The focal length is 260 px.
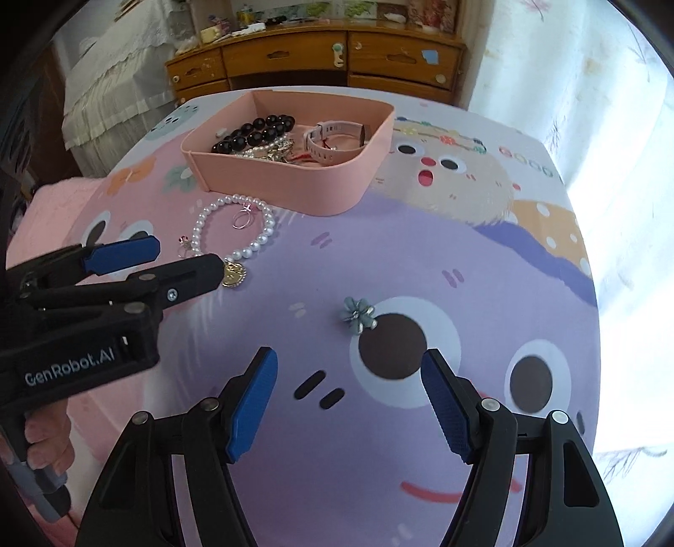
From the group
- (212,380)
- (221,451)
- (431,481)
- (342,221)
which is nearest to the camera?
(221,451)

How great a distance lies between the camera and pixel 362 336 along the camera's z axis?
148 mm

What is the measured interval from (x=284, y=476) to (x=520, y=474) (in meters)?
0.15

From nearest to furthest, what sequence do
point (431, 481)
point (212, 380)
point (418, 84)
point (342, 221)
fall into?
point (431, 481)
point (212, 380)
point (342, 221)
point (418, 84)

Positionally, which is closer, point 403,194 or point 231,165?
point 231,165

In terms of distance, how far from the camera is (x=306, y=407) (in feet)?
0.43

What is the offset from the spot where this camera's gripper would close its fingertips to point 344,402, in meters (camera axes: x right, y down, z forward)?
(-0.004, 0.025, 0.003)

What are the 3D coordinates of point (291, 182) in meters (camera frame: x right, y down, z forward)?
(-0.039, -0.072, 0.161)

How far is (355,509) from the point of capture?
0.343ft

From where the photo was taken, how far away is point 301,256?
0.563 ft

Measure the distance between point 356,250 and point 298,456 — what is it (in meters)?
0.13

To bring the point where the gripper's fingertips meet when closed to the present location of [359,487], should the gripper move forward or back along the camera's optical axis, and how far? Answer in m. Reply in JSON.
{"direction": "back", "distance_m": 0.018}

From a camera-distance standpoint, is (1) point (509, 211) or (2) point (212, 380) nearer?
(2) point (212, 380)

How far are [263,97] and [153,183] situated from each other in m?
0.16

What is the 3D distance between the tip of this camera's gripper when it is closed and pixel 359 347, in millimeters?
17

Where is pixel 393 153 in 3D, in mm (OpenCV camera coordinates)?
(43, -132, 223)

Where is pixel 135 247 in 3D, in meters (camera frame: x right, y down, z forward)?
(-0.141, -0.028, 0.126)

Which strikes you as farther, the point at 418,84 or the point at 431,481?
the point at 418,84

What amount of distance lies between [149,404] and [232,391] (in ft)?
0.38

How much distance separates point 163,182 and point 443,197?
0.962 ft

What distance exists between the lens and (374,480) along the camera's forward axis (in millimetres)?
112

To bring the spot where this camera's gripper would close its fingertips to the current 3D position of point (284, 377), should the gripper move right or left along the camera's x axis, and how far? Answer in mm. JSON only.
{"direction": "left", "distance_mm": 38}

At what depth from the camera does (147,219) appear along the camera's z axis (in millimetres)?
195

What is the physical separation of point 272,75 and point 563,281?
1010 mm

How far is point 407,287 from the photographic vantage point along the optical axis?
16.2 centimetres

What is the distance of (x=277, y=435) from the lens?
0.12 m

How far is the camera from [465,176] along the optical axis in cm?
21.3
